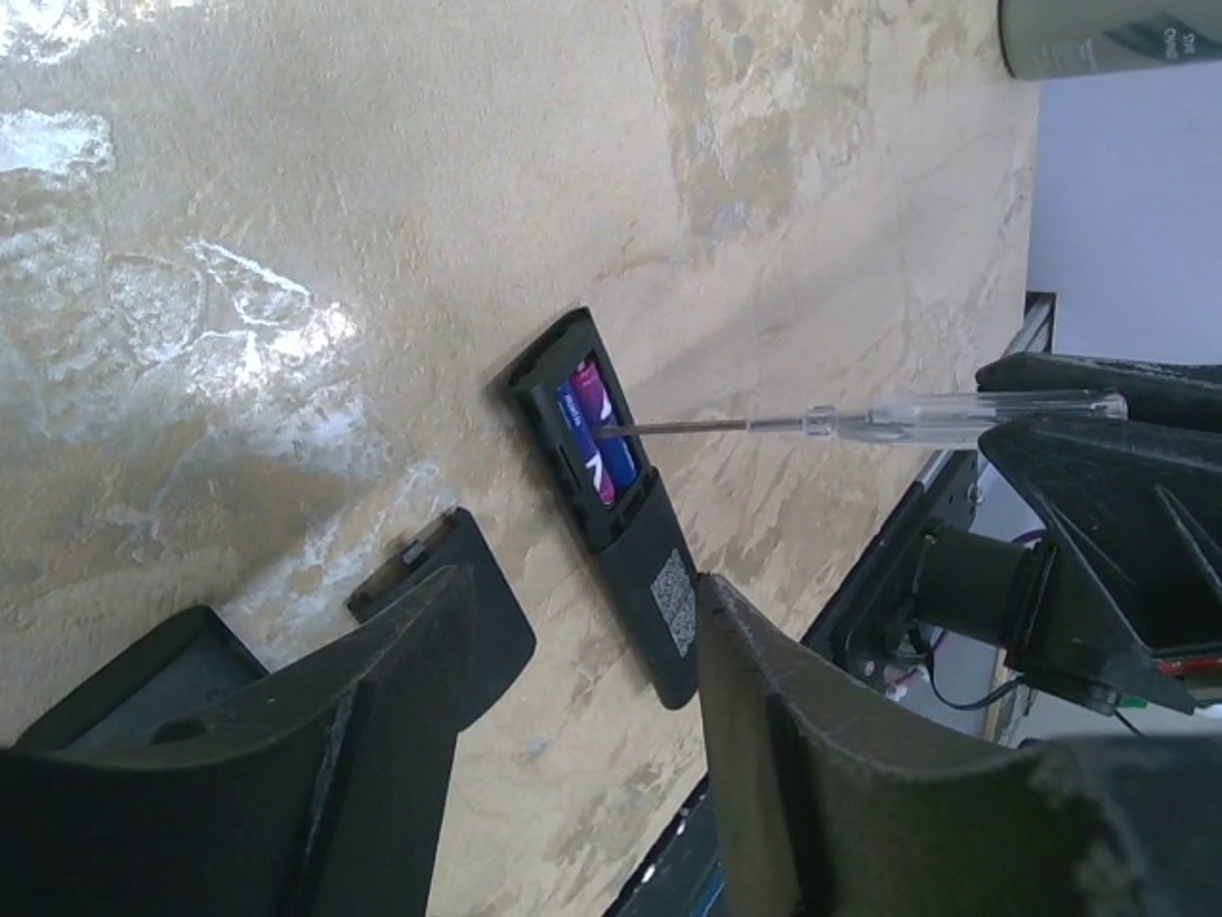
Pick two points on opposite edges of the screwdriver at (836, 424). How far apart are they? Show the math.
Real size ~ 13.1 cm
Opposite edges: (596, 431), (1127, 416)
Size in pixels = sqrt((1127 - 596)**2 + (431 - 416)**2) = 531 px
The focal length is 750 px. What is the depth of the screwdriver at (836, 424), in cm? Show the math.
Depth = focal length * real size / size in pixels = 750 * 13.1 / 531 = 18.5 cm
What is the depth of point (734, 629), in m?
0.109
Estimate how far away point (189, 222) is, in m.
0.136
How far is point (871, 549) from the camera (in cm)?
43.9
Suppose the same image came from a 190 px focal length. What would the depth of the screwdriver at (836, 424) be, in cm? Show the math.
Depth = focal length * real size / size in pixels = 190 * 13.1 / 531 = 4.7 cm
